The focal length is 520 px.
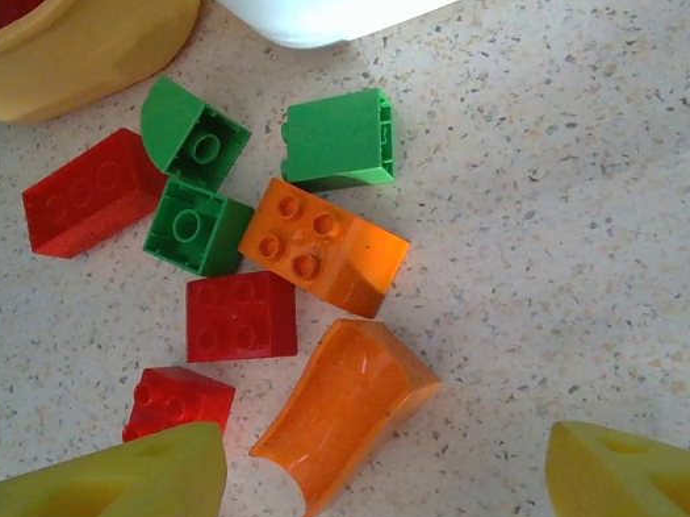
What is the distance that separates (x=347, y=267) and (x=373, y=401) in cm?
4.7

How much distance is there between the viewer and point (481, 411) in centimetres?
17.1

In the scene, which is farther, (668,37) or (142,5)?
(142,5)

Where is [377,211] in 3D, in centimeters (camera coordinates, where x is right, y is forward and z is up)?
(1.3, 19.6, 1.8)

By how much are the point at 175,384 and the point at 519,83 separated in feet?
0.55

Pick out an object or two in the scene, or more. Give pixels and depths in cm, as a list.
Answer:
- red brick (178, 403): 19.4 cm
- curved orange brick (348, 403): 16.4 cm

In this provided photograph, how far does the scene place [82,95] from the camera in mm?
248

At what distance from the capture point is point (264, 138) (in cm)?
22.2

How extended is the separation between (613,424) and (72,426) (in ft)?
0.74

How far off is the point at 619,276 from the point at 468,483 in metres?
0.08

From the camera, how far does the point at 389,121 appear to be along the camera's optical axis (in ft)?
0.62

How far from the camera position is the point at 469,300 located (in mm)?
178

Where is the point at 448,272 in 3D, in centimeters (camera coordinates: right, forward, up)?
(3.7, 18.2, -0.5)

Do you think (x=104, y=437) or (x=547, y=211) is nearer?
(x=547, y=211)

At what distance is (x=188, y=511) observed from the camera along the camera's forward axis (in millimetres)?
80

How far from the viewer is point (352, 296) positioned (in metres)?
0.18

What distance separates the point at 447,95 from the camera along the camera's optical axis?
192 millimetres

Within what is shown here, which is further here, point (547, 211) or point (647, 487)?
point (547, 211)
